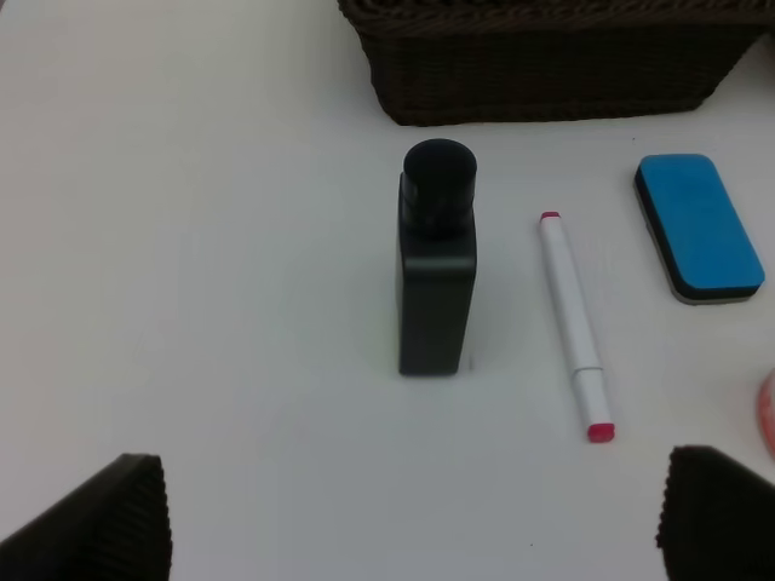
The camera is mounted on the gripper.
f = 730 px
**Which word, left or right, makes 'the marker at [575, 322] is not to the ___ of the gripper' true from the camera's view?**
left

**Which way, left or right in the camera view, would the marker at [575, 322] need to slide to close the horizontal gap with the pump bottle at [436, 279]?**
left

